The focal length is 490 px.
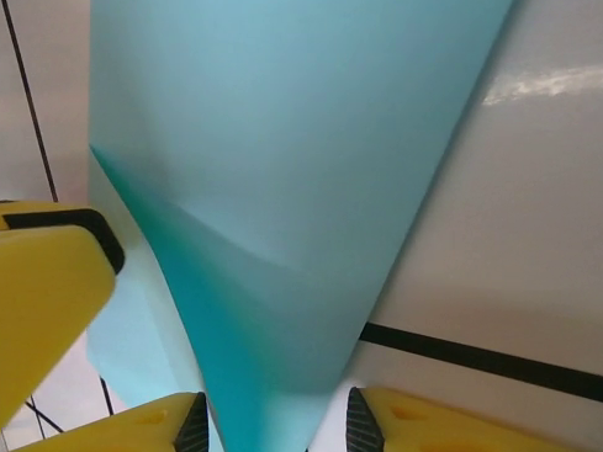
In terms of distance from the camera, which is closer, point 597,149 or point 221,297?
point 597,149

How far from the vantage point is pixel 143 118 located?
0.114 meters

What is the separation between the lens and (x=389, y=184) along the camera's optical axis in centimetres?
7.8

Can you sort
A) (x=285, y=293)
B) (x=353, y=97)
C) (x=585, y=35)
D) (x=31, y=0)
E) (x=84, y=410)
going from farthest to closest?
(x=84, y=410) > (x=31, y=0) > (x=285, y=293) > (x=353, y=97) > (x=585, y=35)

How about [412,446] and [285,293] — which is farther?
[285,293]

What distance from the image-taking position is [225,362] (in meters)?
0.120

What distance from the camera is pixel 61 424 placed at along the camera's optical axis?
230mm

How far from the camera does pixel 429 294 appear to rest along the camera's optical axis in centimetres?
7.9

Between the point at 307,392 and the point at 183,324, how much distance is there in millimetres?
42

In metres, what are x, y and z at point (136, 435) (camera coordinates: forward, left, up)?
(0.070, 0.025, -0.031)

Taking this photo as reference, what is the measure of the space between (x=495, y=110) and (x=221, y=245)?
0.211 ft

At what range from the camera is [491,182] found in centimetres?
6.8

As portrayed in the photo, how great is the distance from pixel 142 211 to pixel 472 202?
8.6 cm

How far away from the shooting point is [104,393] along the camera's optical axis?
0.591 ft

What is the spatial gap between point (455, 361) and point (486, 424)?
0.033 feet

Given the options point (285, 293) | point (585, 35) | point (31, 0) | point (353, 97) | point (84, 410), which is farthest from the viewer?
point (84, 410)

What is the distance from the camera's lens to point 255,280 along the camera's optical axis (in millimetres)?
104

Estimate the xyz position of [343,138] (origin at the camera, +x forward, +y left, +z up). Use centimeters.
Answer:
(8.1, -0.7, 1.4)

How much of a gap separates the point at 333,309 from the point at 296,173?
1.05 inches

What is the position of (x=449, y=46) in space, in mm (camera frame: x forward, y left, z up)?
(66, -20, 24)

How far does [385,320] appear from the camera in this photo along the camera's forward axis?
0.085 m

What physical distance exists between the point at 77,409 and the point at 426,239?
0.195m

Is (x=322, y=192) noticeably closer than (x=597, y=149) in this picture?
No
